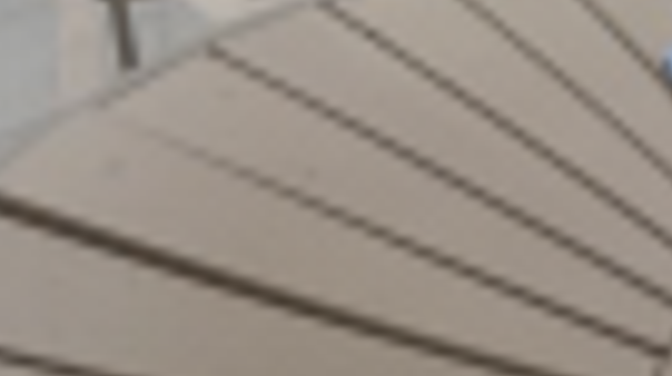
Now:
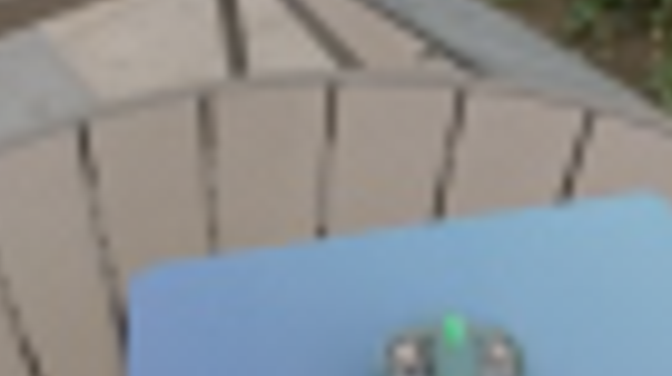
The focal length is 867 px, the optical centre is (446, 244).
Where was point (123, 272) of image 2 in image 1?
[630, 54]
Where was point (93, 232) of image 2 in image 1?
[586, 28]
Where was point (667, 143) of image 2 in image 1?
out of view
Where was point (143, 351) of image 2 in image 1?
out of view
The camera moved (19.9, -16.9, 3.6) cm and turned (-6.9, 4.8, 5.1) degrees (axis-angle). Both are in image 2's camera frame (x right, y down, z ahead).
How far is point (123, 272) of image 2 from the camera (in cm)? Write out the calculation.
In image 1: (630, 54)
Lens distortion: too large to triangulate
Depth by eye ≈ 38.7 cm
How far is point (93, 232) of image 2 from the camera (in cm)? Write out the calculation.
In image 1: (586, 28)
Lens distortion: too large to triangulate
Depth by eye ≈ 40.3 cm
